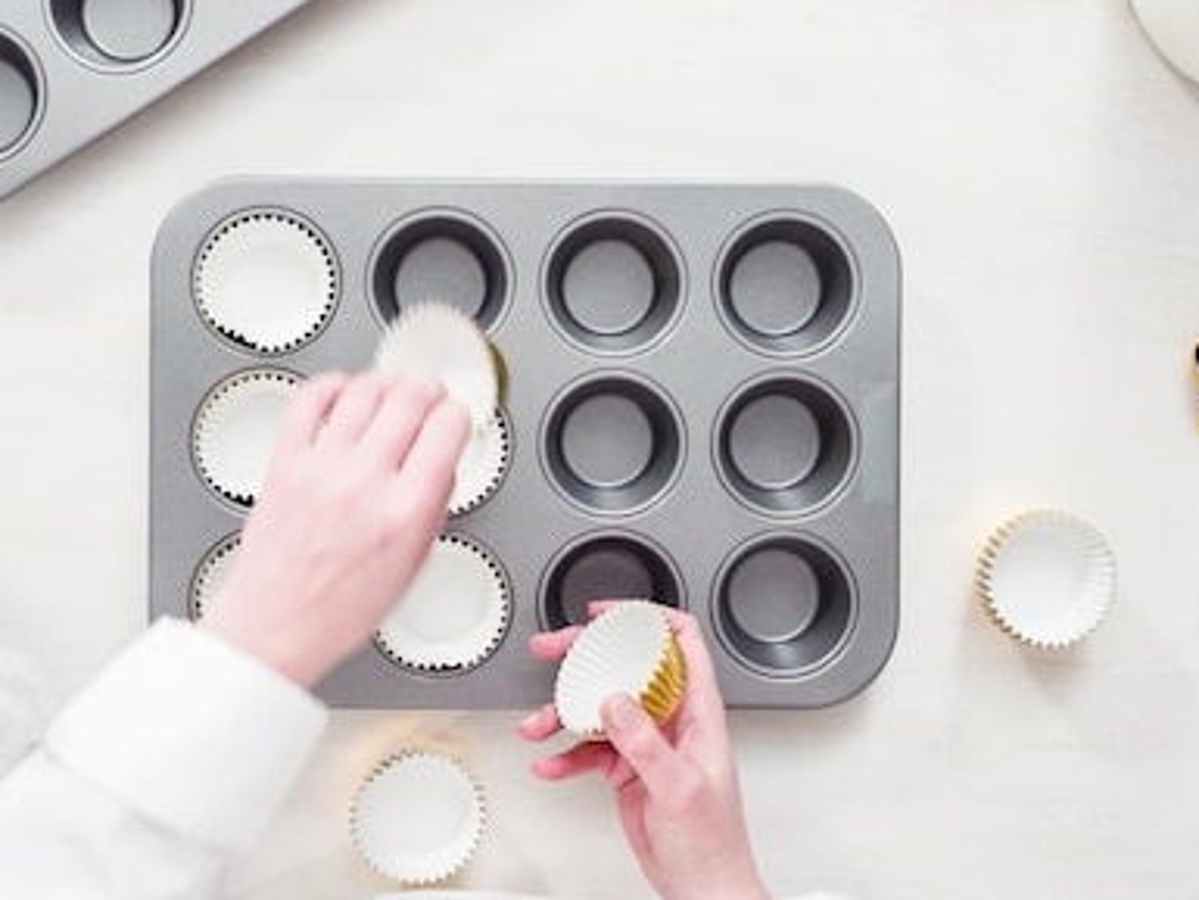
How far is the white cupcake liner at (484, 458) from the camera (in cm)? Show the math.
Opposite edges: (501, 413), (467, 513)
Physical span ≈ 5.7 cm
Apparent span = sqrt((501 - 467)^2 + (513 - 413)^2) = 106 px
Focal length ≈ 1460 px
Depth = focal length * physical span / apparent span = 1460 * 5.7 / 106 = 78.5 cm
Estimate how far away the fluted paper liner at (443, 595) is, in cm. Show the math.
Opposite edges: (488, 550), (407, 671)
Physical span ≈ 7.9 cm
Apparent span = sqrt((488 - 407)^2 + (671 - 550)^2) = 146 px
Depth = focal length * physical span / apparent span = 1460 * 7.9 / 146 = 79.0 cm
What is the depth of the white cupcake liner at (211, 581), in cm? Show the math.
Opposite edges: (238, 534), (188, 614)
Physical span ≈ 5.1 cm
Apparent span = sqrt((238 - 188)^2 + (614 - 534)^2) = 94 px
Depth = focal length * physical span / apparent span = 1460 * 5.1 / 94 = 79.2 cm
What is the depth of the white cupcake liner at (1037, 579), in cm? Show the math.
Opposite edges: (974, 579), (1116, 579)
Physical span ≈ 8.0 cm
Apparent span = 1116 - 974 = 142 px
Depth = focal length * physical span / apparent span = 1460 * 8.0 / 142 = 82.3 cm
